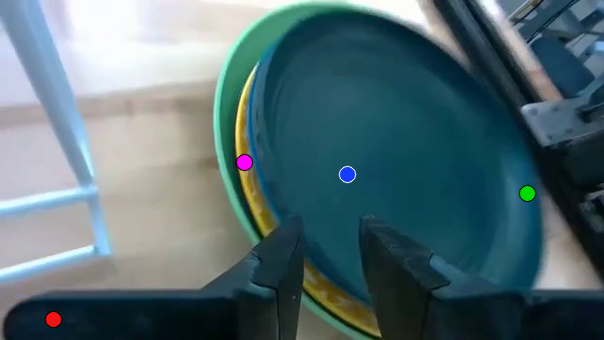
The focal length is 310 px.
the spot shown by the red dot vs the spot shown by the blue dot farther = The spot shown by the blue dot
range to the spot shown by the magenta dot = 14.4 centimeters
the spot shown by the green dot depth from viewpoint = 20.8 centimeters
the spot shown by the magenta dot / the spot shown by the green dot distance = 19.2 centimeters
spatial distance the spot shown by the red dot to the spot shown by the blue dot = 15.1 centimeters
